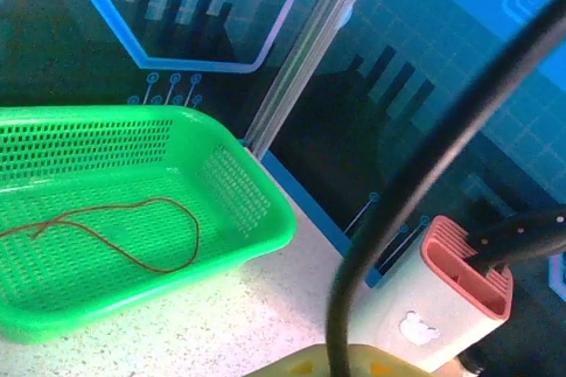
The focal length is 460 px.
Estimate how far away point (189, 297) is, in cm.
55.8
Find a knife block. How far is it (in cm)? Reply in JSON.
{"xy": [432, 306], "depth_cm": 53.0}
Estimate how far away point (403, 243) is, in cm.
77.4
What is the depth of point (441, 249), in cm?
55.5
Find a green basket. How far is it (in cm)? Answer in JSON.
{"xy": [35, 162], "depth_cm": 52.5}
